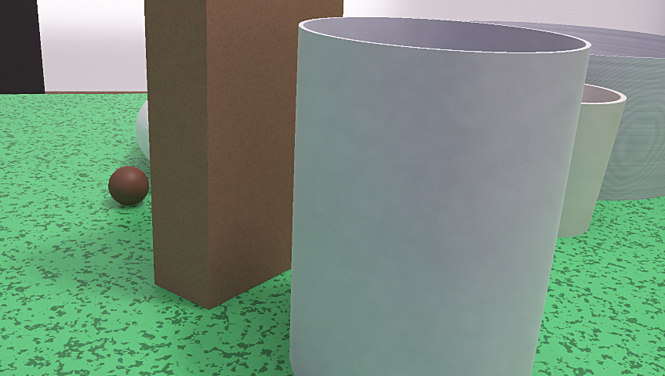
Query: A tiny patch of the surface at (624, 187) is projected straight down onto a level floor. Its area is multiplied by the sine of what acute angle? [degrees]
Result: 6 deg
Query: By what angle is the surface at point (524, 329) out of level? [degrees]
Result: 89 deg
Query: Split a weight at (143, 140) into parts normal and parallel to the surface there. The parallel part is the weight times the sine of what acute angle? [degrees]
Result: 82 deg
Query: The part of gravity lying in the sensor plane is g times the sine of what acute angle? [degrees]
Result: 71 deg
